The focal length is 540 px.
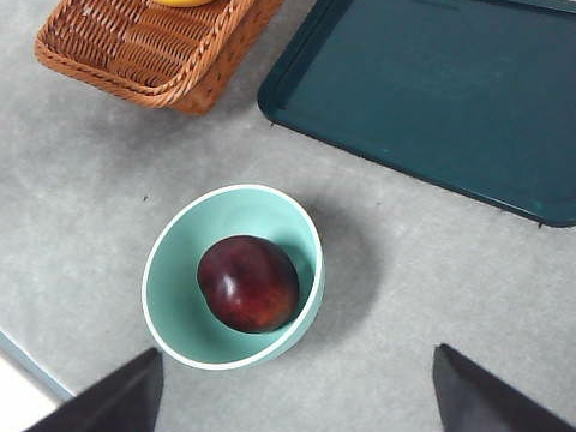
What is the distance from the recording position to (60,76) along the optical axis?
562 mm

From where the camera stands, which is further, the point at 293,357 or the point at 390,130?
the point at 390,130

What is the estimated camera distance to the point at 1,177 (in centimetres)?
52.7

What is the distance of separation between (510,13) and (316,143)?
0.556 ft

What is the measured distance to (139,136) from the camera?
0.486 meters

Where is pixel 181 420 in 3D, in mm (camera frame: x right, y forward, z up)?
(-71, 358, -137)

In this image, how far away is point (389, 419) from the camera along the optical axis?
31.4cm

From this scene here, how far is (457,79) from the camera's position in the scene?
1.287 ft

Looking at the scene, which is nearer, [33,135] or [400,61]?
[400,61]

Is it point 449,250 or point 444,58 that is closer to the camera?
point 449,250

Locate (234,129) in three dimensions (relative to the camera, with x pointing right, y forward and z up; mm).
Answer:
(-44, 452, 72)

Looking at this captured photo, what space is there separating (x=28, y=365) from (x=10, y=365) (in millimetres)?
17

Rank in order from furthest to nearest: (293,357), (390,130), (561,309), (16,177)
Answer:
(16,177), (390,130), (293,357), (561,309)

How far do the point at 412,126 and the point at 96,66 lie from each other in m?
0.308

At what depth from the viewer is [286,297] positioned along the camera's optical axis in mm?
334

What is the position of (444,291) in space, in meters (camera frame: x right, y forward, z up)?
(0.098, 0.335, -0.047)

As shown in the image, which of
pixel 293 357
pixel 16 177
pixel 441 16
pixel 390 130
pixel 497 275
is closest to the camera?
pixel 497 275

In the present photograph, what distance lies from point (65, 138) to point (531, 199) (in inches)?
16.12

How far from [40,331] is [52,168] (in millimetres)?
157

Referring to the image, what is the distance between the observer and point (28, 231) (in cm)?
48.3

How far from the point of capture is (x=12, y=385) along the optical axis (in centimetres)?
41.7

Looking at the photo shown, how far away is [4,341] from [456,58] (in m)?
0.417

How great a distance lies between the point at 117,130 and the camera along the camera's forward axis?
0.499m
